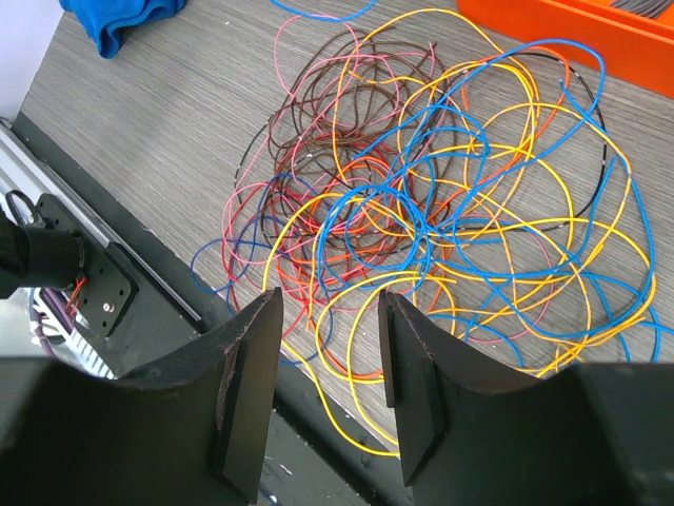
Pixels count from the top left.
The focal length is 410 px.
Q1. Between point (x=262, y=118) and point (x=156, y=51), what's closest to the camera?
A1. point (x=262, y=118)

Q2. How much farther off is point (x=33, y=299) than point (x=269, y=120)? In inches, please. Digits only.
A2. 4.9

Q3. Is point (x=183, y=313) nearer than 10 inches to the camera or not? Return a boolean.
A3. False

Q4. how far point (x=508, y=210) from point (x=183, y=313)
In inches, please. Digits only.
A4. 11.9

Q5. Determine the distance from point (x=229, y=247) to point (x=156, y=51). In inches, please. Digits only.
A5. 9.5

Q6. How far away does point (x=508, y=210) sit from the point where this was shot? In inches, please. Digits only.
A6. 10.0

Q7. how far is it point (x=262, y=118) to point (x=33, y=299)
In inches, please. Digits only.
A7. 14.4

